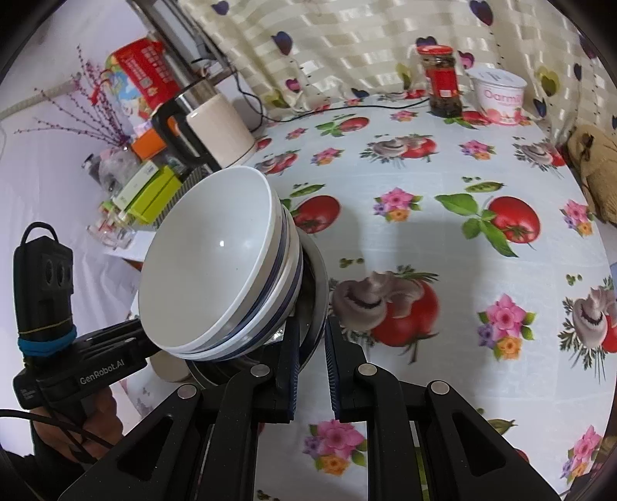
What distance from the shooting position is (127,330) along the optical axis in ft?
0.534

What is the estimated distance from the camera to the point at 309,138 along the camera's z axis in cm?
44.1

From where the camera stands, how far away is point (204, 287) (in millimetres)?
149

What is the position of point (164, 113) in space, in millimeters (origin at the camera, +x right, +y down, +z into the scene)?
(-288, -297, 342)

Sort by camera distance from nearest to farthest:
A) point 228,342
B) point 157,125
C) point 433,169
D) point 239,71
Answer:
point 228,342 → point 433,169 → point 157,125 → point 239,71

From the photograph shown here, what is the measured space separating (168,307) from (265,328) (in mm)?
74

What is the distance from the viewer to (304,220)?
11.92 inches

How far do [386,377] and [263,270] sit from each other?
0.202 feet

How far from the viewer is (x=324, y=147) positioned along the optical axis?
394mm

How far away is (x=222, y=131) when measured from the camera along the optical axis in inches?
17.40

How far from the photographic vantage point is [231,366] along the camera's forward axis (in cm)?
13.4

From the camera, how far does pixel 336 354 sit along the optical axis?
87 millimetres

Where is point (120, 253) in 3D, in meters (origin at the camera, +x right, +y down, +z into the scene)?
(-0.662, -0.033, 0.647)

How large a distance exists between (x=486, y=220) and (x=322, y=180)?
0.752 ft

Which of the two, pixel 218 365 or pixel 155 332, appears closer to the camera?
pixel 155 332

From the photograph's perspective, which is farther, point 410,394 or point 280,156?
point 280,156

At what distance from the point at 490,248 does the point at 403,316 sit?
0.111 metres

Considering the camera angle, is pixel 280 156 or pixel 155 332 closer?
pixel 155 332

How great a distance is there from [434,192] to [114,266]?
1295 millimetres

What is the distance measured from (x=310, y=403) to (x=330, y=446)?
0.141 ft

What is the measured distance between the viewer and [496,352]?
132 millimetres

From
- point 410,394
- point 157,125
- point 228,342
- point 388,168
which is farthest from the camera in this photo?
point 157,125

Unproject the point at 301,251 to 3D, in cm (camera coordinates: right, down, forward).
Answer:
(-0.4, -0.6, 13.3)
